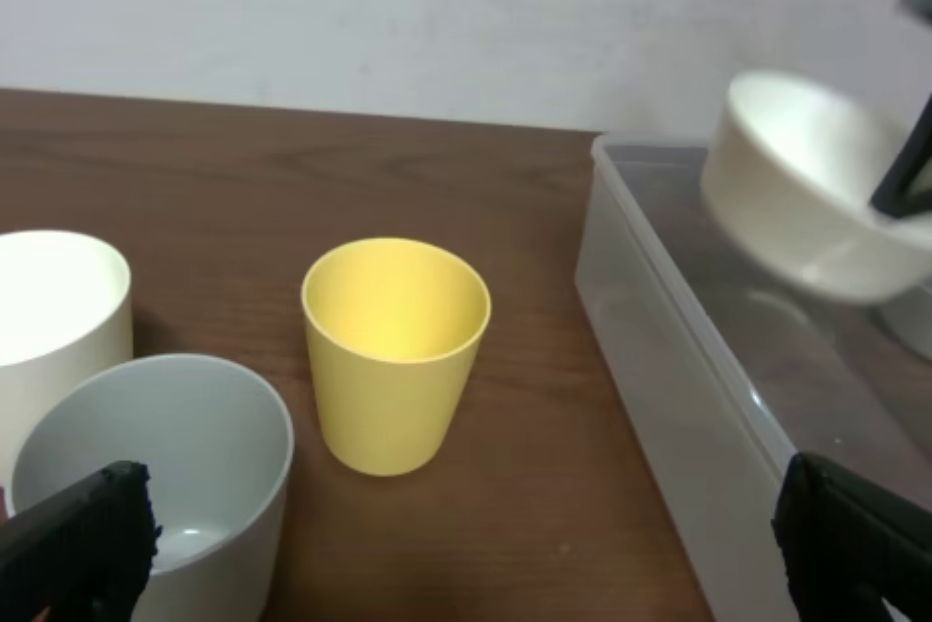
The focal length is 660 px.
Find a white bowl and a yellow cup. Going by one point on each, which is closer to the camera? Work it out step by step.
White bowl: pixel (777, 206), depth ≈ 27.3 cm
Yellow cup: pixel (396, 299), depth ≈ 30.2 cm
Compare the depths: 27.3 < 30.2
Answer: white bowl
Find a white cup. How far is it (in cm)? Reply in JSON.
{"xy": [7, 316], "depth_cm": 26.6}
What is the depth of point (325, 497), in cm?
27.9
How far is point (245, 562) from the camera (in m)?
0.19
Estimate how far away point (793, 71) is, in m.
0.61
